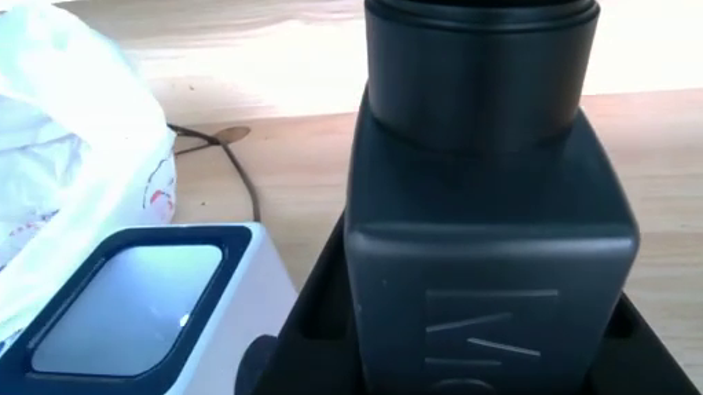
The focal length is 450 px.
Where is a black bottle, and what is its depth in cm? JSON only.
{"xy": [494, 236], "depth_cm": 5.5}
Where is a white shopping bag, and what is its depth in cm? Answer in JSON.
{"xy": [44, 196], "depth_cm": 43.6}
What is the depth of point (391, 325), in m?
0.064
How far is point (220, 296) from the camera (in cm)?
18.8
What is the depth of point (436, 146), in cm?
6.5
